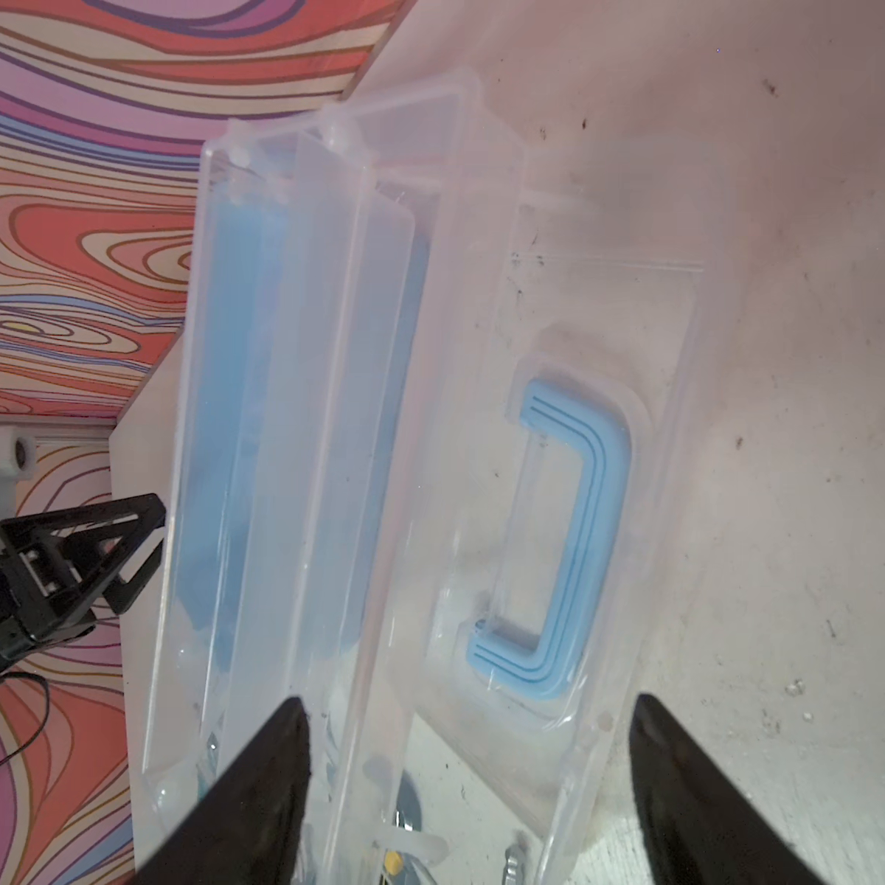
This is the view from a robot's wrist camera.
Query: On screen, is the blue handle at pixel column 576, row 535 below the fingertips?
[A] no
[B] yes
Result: A
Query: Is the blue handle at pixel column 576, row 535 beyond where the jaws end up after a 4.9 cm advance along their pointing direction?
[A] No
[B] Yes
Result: B
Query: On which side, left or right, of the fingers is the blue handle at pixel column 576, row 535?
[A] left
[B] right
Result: B
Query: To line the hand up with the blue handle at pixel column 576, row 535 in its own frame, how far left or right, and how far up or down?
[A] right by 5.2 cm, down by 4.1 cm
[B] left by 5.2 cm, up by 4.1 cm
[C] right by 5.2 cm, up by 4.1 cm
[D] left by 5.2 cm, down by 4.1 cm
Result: A
